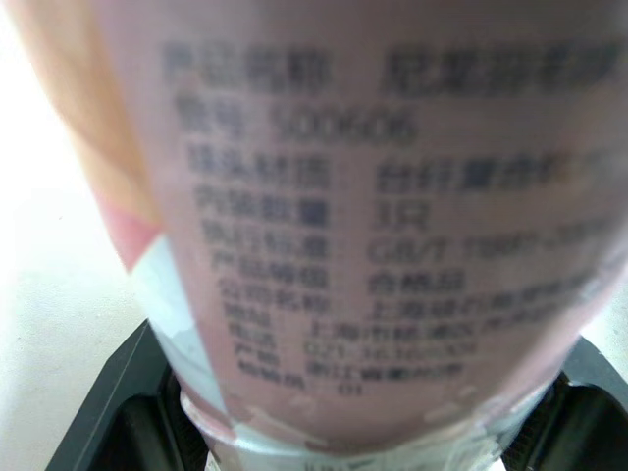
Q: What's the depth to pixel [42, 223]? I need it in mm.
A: 130 mm.
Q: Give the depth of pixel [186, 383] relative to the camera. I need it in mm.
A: 62 mm.
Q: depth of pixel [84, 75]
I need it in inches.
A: 1.7 in.
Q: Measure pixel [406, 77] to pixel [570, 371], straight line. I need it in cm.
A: 5.5 cm.
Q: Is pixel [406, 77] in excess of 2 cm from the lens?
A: Yes.
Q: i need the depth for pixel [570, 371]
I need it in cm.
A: 6.2 cm.
